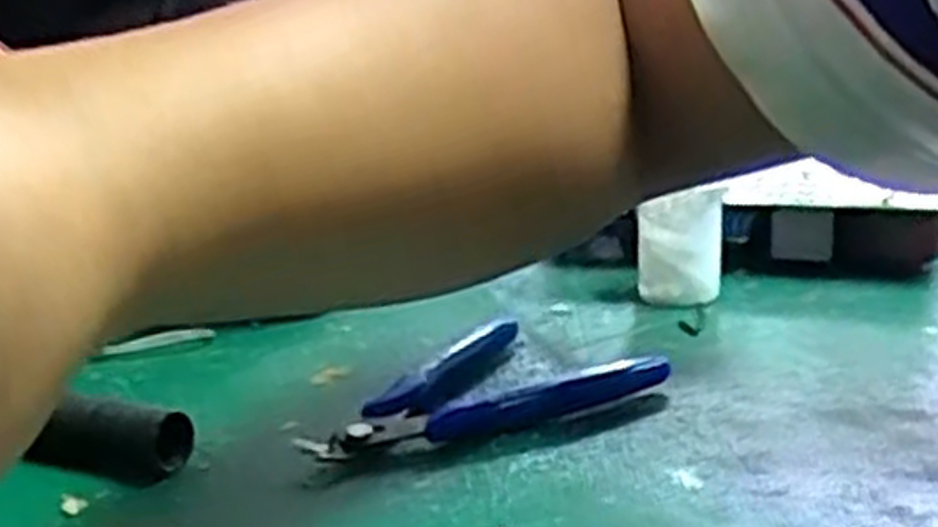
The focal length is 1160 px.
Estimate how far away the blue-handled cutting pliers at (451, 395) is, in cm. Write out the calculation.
Edges: (298, 449), (667, 358)
Physical span across the view ≈ 13.1 cm
Apparent span = √((667 - 298)² + (449 - 358)²) = 380 px
Distance = focal length · physical span / apparent span = 1160 · 13.1 / 380 = 40.0 cm
